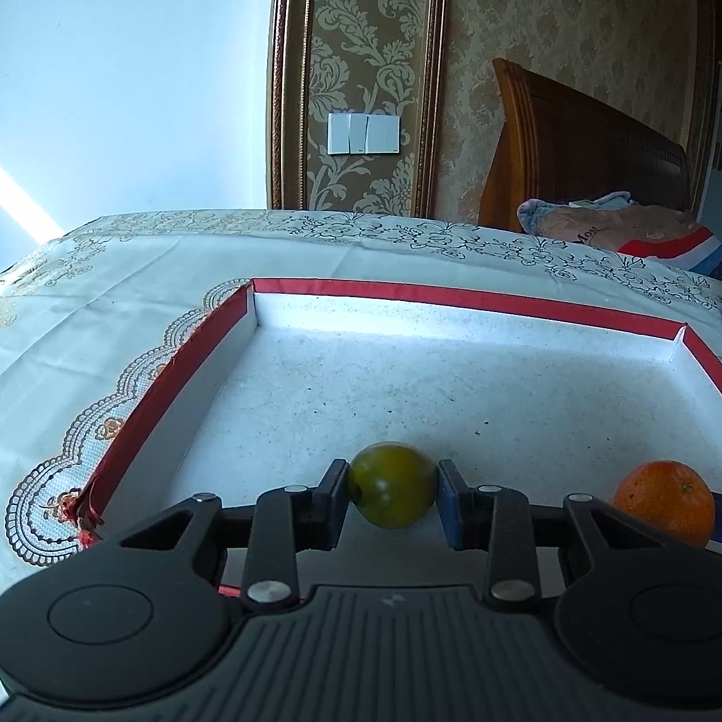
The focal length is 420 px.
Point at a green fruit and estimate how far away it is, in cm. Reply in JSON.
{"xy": [391, 480], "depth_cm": 13.7}
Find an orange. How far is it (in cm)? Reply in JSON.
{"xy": [666, 495], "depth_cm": 11.8}
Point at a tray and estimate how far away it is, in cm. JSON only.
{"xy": [546, 399], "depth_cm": 22.7}
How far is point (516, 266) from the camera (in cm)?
41.1
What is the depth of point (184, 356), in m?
0.191
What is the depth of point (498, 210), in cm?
109.2
